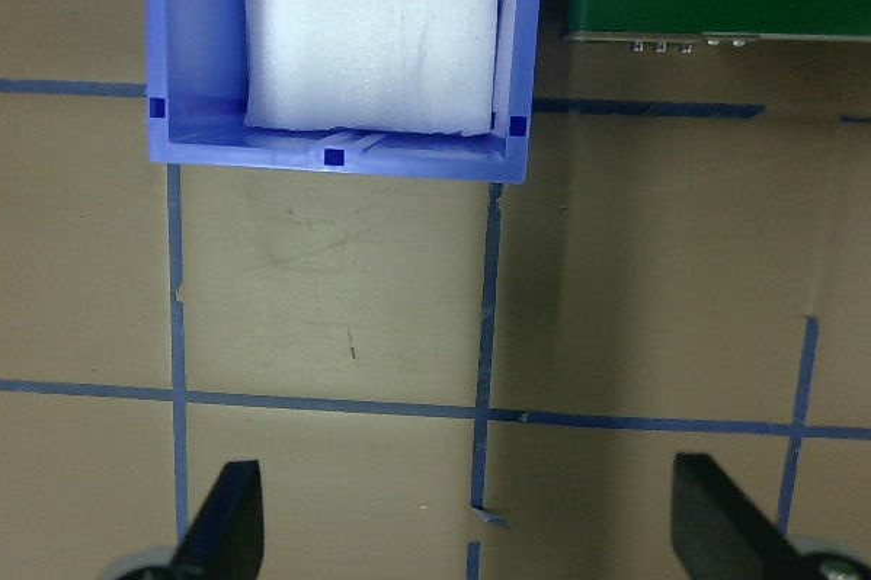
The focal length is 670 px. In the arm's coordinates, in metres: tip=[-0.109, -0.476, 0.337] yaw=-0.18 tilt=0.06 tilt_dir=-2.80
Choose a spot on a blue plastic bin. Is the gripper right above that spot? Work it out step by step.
Blue plastic bin: pixel (197, 45)
Going straight down, the gripper lands at: (452, 245)
Error right in the image ≈ -0.144 m
Error up in the image ≈ 0.134 m
Image right, in the arm's axes = (cos(yaw), sin(yaw)) = (cos(-0.18), sin(-0.18)) = (0.984, -0.179)
Image up, in the arm's axes = (-sin(yaw), cos(yaw)) = (0.179, 0.984)
Move = error right × image right + error up × image up = -0.144 × (0.984, -0.179) + 0.134 × (0.179, 0.984) = (-0.118, 0.158) m
Goal = tip + move = (-0.109, -0.476) + (-0.118, 0.158) = (-0.227, -0.318) m
Distance to move = √((-0.118)² + 0.158²) = 0.197 m
Lined up (within 0.02 m)? 0.197 ≥ 0.02, so no
